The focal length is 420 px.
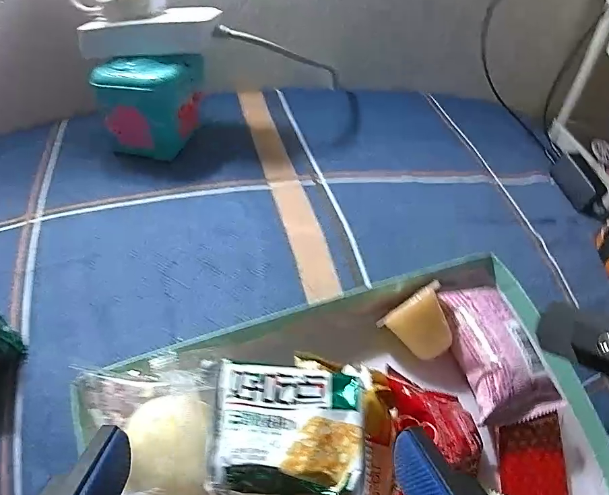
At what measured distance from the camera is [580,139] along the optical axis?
58.8 cm

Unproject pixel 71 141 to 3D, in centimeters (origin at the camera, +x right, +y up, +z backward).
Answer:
(-22.4, 11.4, -35.5)

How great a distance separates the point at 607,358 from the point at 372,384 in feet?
0.41

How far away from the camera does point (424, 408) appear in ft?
0.60

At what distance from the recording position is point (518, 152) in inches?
18.28

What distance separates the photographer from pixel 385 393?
0.20 m

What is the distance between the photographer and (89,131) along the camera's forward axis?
0.37m

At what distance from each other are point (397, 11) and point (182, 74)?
26.9 centimetres

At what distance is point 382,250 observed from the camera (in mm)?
310

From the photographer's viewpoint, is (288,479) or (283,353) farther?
(283,353)

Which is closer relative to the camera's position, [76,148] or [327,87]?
[76,148]

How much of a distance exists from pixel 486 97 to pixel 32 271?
23.38 inches

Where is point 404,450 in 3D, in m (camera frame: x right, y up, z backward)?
(0.030, -0.056, -0.104)

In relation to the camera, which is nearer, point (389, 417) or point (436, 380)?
point (389, 417)

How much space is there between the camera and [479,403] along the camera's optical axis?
21.6 centimetres

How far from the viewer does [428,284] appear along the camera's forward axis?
271 millimetres

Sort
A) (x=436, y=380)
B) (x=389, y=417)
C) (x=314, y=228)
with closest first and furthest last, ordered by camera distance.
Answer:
1. (x=389, y=417)
2. (x=436, y=380)
3. (x=314, y=228)

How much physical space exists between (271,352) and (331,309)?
4.3 centimetres

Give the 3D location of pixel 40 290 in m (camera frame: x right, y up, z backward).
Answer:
(-0.182, -0.023, -0.244)

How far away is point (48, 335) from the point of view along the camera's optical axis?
0.22 metres

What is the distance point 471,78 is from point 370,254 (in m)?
0.37

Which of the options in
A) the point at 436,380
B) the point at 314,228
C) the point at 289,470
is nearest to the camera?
the point at 289,470

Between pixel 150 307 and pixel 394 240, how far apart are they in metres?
0.19
